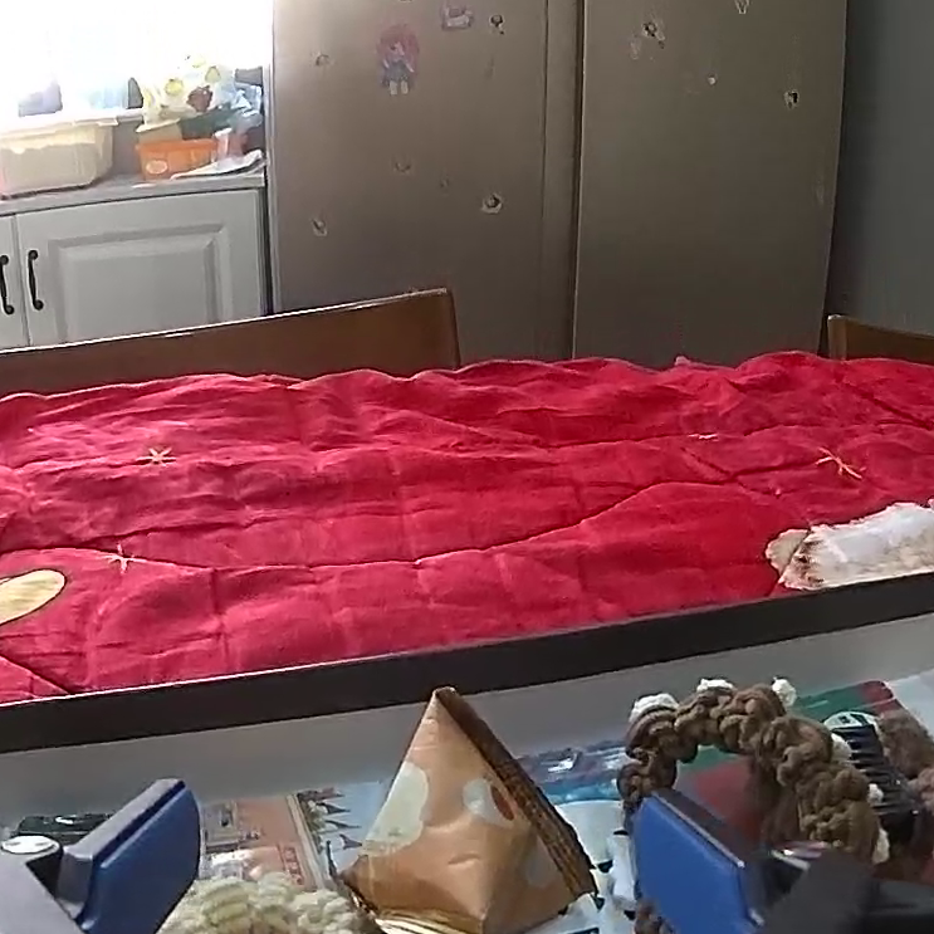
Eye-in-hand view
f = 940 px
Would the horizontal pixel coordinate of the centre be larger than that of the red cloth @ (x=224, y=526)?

yes

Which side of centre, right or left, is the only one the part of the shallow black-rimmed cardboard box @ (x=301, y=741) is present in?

left

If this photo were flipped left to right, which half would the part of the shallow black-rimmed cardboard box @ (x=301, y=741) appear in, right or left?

right

